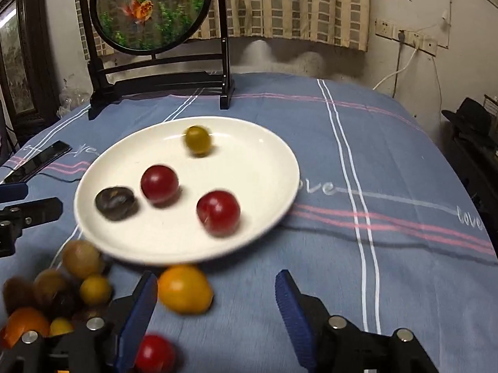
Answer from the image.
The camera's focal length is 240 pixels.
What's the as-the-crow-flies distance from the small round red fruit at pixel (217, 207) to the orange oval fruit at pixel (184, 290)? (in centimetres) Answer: roughly 7.6 cm
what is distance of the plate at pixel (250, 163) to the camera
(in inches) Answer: About 11.7 in.
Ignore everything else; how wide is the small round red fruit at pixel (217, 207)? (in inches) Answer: Somewhere near 1.4 in.
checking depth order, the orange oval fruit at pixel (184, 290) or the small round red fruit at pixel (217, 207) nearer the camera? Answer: Pretty sure it's the orange oval fruit.
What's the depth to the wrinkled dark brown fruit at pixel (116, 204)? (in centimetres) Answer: I'd say 23.8 cm.
